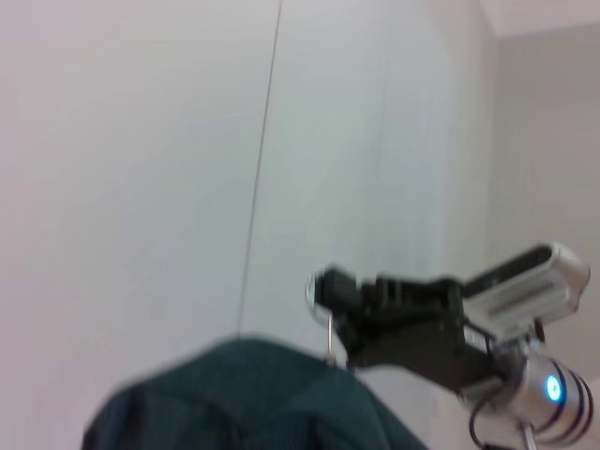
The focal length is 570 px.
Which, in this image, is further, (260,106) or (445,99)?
(445,99)

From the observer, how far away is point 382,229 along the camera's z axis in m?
0.995

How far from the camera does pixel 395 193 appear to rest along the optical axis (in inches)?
40.72

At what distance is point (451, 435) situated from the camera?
126.4cm

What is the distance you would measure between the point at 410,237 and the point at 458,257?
0.266 metres

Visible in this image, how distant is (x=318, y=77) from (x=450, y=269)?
2.025 ft

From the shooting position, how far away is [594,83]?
1.440 metres

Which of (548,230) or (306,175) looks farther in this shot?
(548,230)

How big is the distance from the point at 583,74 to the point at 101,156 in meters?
1.336

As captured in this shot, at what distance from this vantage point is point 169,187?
59.7 cm

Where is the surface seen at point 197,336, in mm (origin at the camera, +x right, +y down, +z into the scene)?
(-107, 121, 634)

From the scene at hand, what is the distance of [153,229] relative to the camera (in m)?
0.580

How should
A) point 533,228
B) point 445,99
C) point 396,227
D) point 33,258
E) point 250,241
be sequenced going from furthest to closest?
point 533,228 > point 445,99 > point 396,227 > point 250,241 > point 33,258

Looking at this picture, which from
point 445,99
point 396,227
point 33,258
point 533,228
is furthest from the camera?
point 533,228

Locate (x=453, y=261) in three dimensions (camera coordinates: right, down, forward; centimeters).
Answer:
(35.3, 7.5, 127.3)

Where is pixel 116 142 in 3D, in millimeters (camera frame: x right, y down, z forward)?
(-168, -81, 544)

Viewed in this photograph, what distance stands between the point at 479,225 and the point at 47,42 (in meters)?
1.156

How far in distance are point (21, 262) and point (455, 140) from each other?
1.018 meters

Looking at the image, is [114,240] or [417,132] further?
[417,132]

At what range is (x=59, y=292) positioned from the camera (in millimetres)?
499

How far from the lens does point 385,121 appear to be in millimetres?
1001

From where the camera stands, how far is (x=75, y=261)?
511 mm

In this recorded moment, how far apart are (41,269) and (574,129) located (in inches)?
53.06
